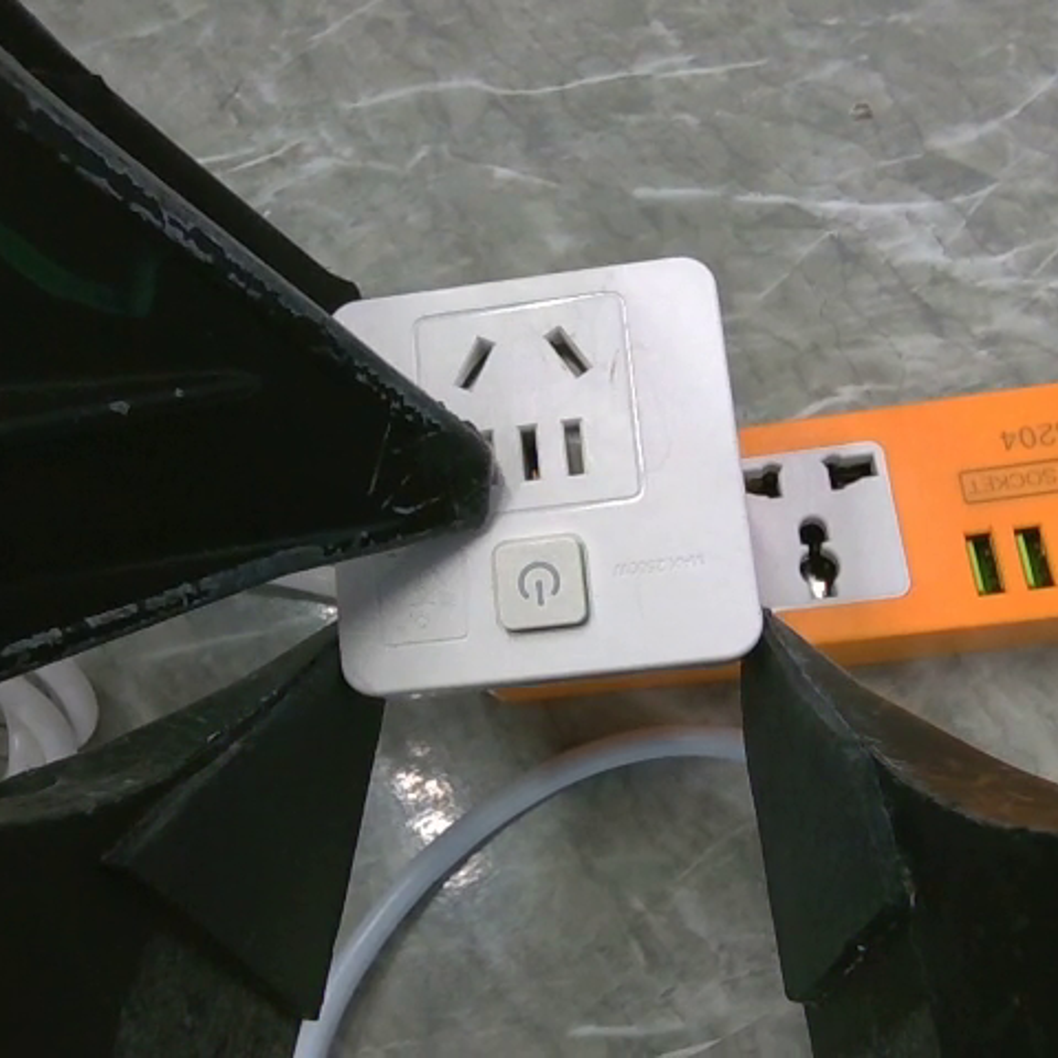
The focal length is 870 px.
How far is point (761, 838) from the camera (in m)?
0.126
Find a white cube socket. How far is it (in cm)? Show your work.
Location: (609, 563)
Edge pixels: (511, 281), (556, 680)
Size in the image = √((556 - 511)² + (680 - 281)²) = 402 px
Physical size ≈ 5.8 cm
Distance from the camera = focal length · physical size / size in the image = 870 · 5.8 / 402 = 12.6 cm
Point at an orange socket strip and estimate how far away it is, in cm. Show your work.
Location: (1045, 512)
Edge pixels: (976, 394), (1009, 643)
Size in the image = √((1009 - 976)² + (643 - 394)²) = 251 px
Physical size ≈ 5.2 cm
Distance from the camera = focal length · physical size / size in the image = 870 · 5.2 / 251 = 18.0 cm
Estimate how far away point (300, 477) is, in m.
0.101
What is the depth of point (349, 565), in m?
0.124
